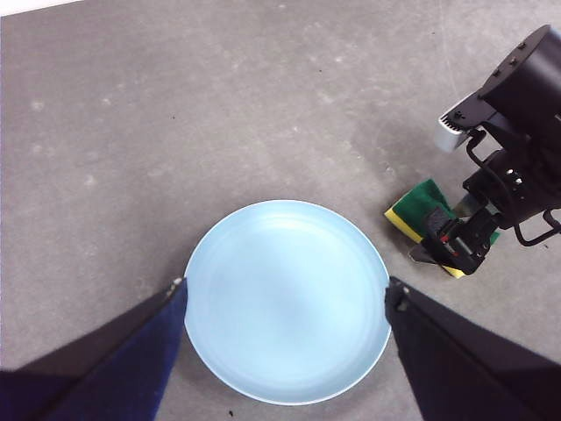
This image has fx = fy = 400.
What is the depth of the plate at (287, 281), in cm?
39.8
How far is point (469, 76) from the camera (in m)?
0.62
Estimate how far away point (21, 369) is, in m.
0.07
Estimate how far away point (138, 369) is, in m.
0.10
